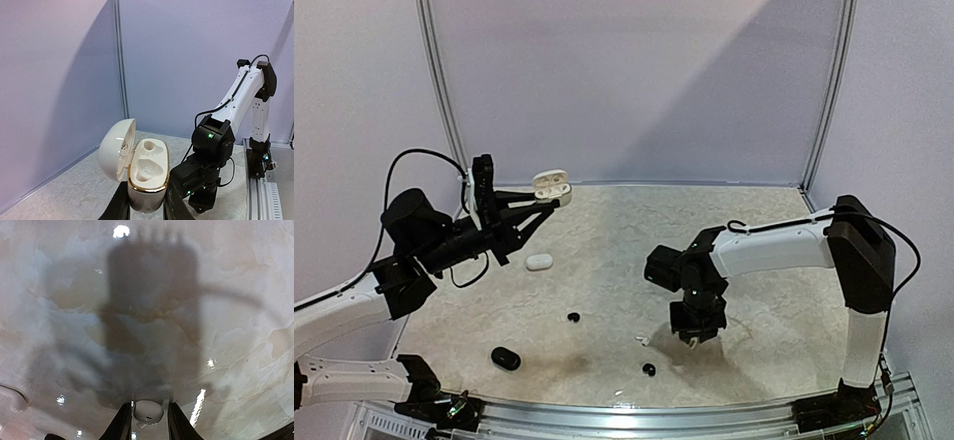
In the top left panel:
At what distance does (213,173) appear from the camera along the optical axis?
0.965 feet

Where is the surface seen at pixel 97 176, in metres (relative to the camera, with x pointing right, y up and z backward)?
(-0.196, -0.275, -0.569)

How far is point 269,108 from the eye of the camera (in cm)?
61.3

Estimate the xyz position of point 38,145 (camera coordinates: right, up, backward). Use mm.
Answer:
(-430, -152, -512)

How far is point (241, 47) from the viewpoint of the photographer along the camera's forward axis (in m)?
0.607

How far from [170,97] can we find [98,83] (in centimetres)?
39.9

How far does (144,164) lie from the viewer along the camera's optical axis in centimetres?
8.0

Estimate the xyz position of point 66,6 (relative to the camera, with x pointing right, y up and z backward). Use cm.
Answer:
(-35.9, 46.0, -54.5)

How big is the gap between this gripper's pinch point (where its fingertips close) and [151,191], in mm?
28

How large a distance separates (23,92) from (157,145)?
0.583m

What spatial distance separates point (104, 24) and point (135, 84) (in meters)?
0.413

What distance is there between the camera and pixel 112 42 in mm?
869

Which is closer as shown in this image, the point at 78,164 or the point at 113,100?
the point at 78,164

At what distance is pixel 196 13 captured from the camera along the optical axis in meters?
0.655

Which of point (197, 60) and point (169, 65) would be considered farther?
point (169, 65)

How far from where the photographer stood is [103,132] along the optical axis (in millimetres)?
861

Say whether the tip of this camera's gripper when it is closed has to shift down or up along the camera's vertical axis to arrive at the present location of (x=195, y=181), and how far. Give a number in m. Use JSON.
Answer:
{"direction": "down", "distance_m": 0.092}

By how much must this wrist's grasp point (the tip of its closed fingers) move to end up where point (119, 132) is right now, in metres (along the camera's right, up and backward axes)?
(-0.014, 0.040, 0.011)

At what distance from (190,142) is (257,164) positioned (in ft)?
1.190

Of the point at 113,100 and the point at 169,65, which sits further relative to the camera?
the point at 113,100

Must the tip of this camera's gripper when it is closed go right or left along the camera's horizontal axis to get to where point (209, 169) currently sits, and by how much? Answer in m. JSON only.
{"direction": "right", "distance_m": 0.131}

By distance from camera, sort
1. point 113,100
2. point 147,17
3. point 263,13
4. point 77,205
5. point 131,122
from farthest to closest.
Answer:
1. point 113,100
2. point 147,17
3. point 263,13
4. point 77,205
5. point 131,122

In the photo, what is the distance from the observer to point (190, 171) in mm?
270

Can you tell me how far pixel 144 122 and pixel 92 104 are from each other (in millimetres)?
368

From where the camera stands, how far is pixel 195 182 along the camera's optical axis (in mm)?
272

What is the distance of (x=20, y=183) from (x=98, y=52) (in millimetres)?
735

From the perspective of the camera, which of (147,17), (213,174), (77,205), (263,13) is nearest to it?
(213,174)
